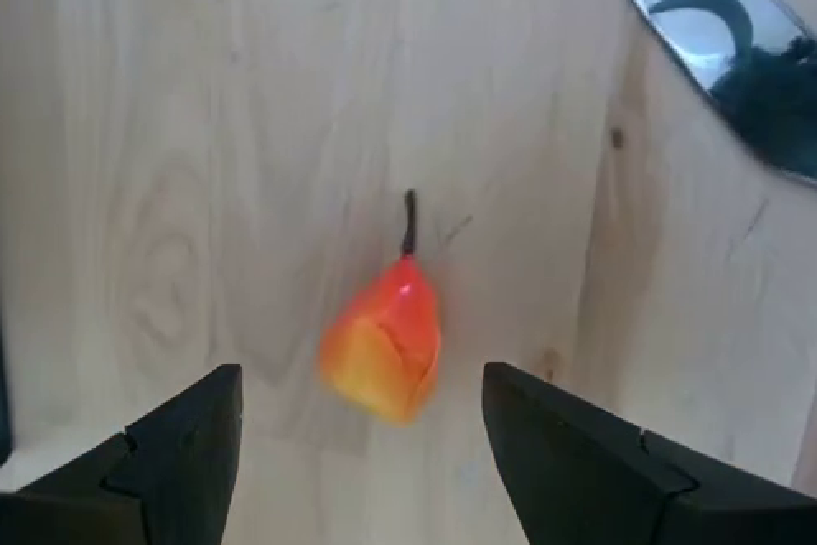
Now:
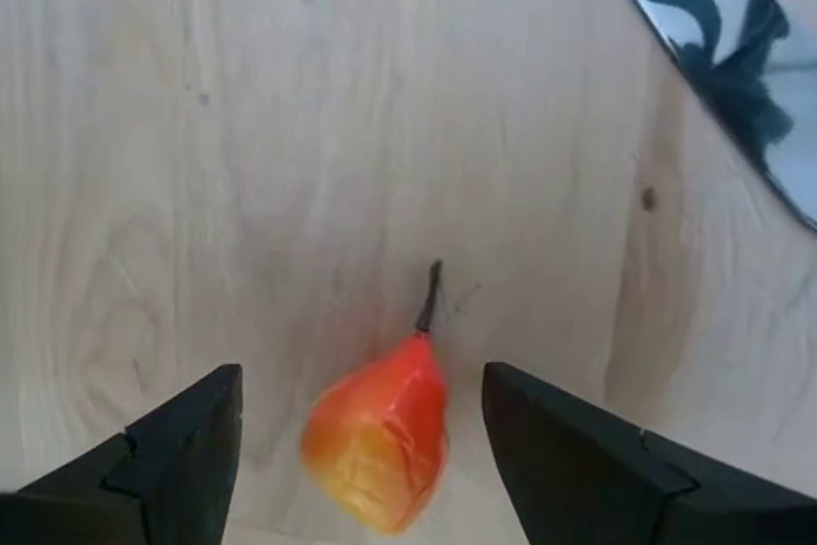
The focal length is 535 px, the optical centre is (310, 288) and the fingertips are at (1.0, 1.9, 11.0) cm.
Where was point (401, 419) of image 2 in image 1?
[396, 328]
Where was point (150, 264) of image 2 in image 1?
[188, 201]
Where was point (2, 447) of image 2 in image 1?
[62, 368]
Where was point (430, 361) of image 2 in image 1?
[418, 277]
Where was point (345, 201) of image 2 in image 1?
[352, 144]
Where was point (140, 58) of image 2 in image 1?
[183, 26]
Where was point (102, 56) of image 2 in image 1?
[151, 29]
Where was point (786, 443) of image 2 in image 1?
[747, 350]
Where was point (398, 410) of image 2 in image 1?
[394, 321]
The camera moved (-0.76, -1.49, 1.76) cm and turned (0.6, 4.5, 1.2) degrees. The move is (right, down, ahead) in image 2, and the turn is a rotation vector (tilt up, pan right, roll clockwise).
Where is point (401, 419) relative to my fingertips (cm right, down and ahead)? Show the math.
In image 1: (396, 328)
Lens distortion: small
Corrected for the turn = (396, 328) rotated by (-0.6, -4.5, -1.2) degrees = (354, 332)
Disparity in y = 332 - 419 = -87 px
Pixels from centre = 332 - 288 = 44 px
Depth = (focal length × move down - pixels from centre × move ahead) / disparity = (535 × (-1.49) - 44 × 1.76) / (-87) = (-797.15 - 77.44) / (-87) = -874.59 / (-87) = 10.1 cm
Right of the camera = (x - centre x) × depth / focal length = (401 - 310) × 10.1 / 535 = 1.7 cm
Down from the camera = (y - centre y) × depth / focal length = (419 - 288) × 10.1 / 535 = 2.5 cm
Offset = (right, down, depth) - fingertips = (1.7, 2.5, 10.1) - (1.0, 1.9, 11.0) = (0.7, 0.6, -0.9) cm
Between the fingers? yes
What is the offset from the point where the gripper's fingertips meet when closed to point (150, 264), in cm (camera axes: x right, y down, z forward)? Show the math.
In image 1: (188, 201)
Lens distortion: small
Corrected for the turn = (188, 201) rotated by (-0.6, -4.5, -1.2) degrees = (141, 208)
Disparity in y = 208 - 264 = -56 px
Pixels from centre = 208 - 288 = -80 px
Depth = (focal length × move down - pixels from centre × move ahead) / disparity = (535 × (-1.49) - (-80) × 1.76) / (-56) = (-797.15 - (-140.8)) / (-56) = -656.35 / (-56) = 11.7 cm
Right of the camera = (x - centre x) × depth / focal length = (150 - 310) × 11.7 / 535 = -3.5 cm
Down from the camera = (y - centre y) × depth / focal length = (264 - 288) × 11.7 / 535 = -0.5 cm
Offset = (right, down, depth) - fingertips = (-3.5, -0.5, 11.7) - (1.0, 1.9, 11.0) = (-4.5, -2.4, 0.7) cm
Between the fingers? no
